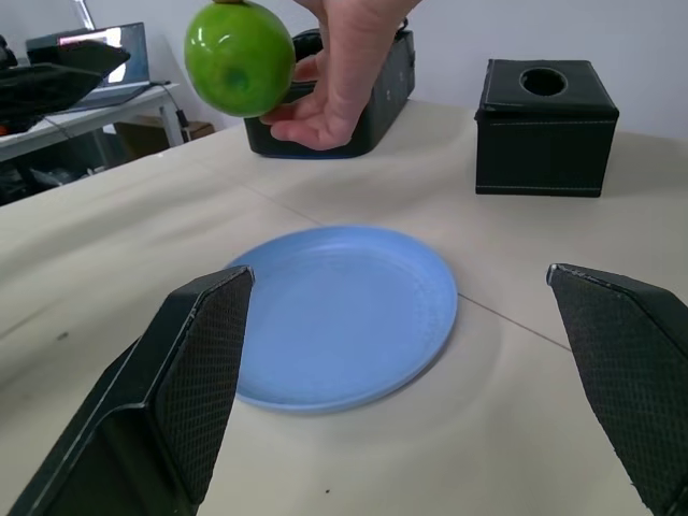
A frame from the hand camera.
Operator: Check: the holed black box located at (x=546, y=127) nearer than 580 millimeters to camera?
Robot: yes
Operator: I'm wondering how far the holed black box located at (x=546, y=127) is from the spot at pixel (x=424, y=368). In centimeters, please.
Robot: Around 25.8 centimeters.
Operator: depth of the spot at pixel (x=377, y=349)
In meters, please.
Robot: The spot at pixel (x=377, y=349) sits about 0.279 meters away.
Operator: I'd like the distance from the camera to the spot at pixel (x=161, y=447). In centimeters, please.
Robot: 6.1 centimeters or so.
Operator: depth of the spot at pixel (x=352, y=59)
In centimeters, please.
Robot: That's 23.0 centimeters.
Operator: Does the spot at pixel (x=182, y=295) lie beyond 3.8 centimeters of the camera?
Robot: yes
